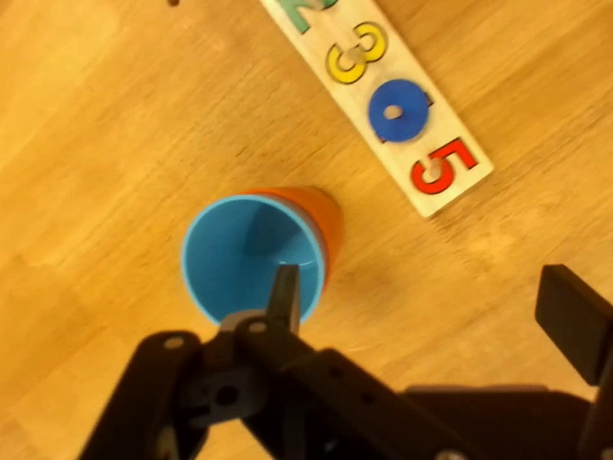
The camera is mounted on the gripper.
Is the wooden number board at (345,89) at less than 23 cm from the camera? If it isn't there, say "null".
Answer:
Nope.
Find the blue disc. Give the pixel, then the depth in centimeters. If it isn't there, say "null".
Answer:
(400,110), 28 cm
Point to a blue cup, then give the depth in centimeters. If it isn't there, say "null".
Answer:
(235,250), 32 cm
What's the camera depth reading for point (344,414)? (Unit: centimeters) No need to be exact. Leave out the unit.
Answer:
8
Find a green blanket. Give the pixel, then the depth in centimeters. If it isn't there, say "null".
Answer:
null
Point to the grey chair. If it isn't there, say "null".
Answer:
null
